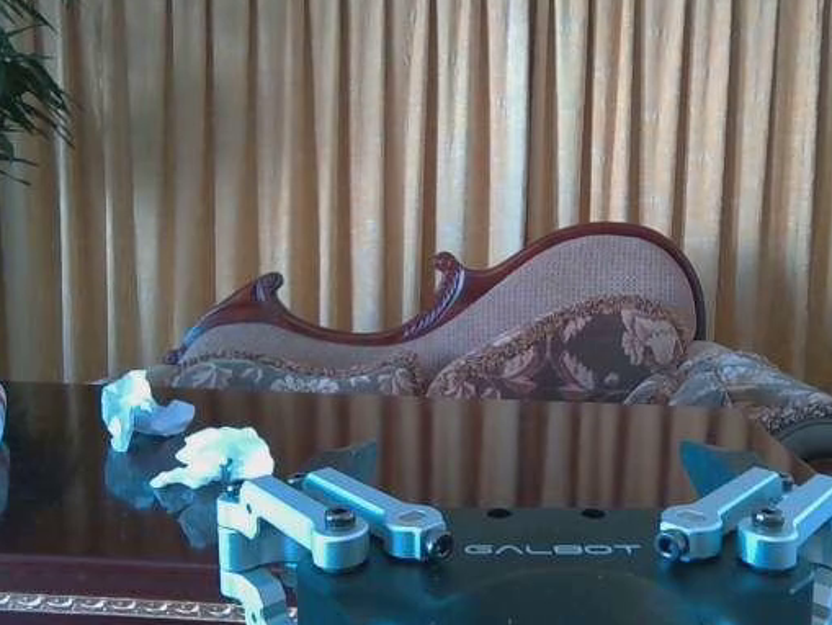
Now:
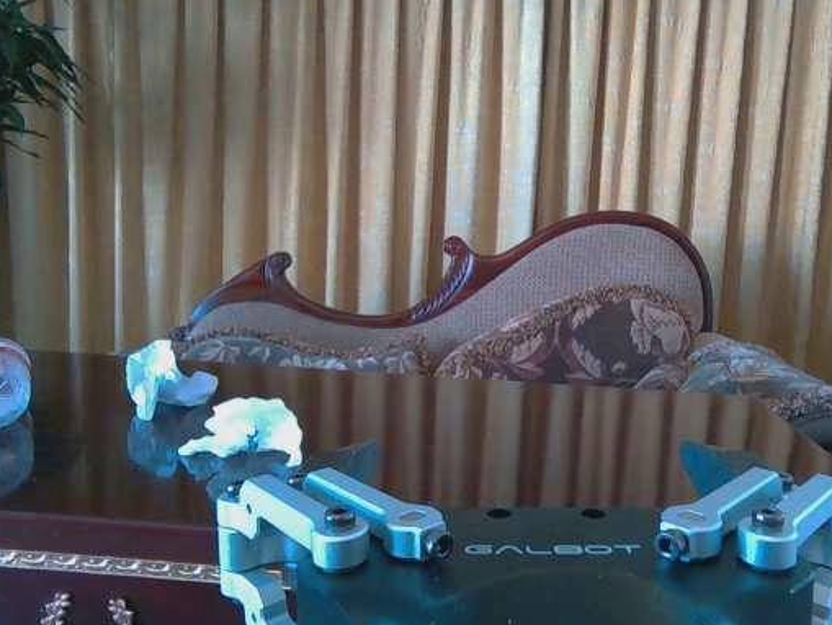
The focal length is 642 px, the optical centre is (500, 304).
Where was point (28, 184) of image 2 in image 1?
[20, 211]
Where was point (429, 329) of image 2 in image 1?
[421, 346]
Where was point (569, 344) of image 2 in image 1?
[561, 357]
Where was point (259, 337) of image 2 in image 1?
[251, 359]
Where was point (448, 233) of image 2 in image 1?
[439, 248]
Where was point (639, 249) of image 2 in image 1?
[630, 259]
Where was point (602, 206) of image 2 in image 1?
[593, 218]
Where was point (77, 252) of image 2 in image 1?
[70, 278]
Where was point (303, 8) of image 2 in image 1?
[289, 30]
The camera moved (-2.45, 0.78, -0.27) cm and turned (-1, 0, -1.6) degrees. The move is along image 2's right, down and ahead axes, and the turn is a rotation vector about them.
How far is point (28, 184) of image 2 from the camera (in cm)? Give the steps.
In image 1: (20, 211)
Lens distortion: small
Without the rotation = (20, 211) rotated by (1, 0, 1.6) degrees = (22, 186)
Shift in x = 22 − 28 = -6 px, too small to triangulate
Depth ≈ 255.2 cm
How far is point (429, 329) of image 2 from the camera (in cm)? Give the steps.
In image 1: (421, 346)
Lens distortion: small
Without the rotation = (421, 346) rotated by (1, 0, 1.6) degrees = (420, 333)
Shift in x = 420 − 429 = -9 px, too small to triangulate
Depth ≈ 199.8 cm
